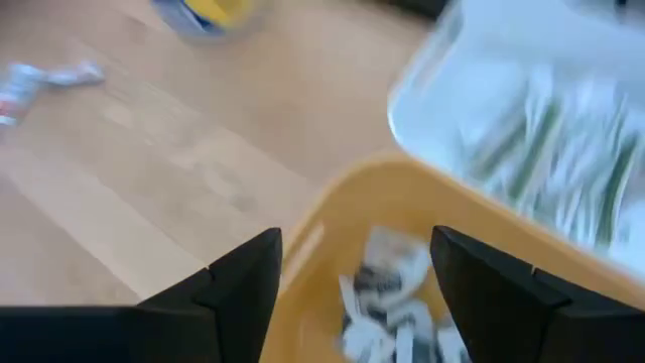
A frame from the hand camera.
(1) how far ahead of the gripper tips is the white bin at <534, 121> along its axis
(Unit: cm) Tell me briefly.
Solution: Still 12.4 cm.
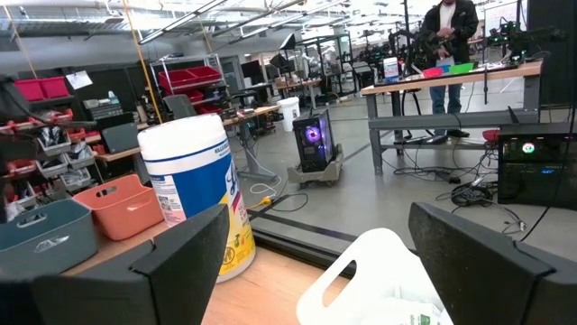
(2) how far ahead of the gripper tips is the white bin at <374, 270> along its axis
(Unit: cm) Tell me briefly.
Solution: Still 15.0 cm.
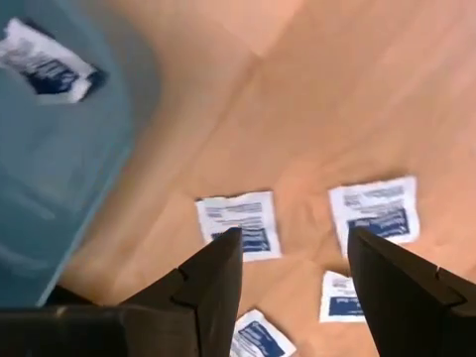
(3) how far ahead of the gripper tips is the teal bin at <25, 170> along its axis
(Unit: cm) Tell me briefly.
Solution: Still 8.4 cm.
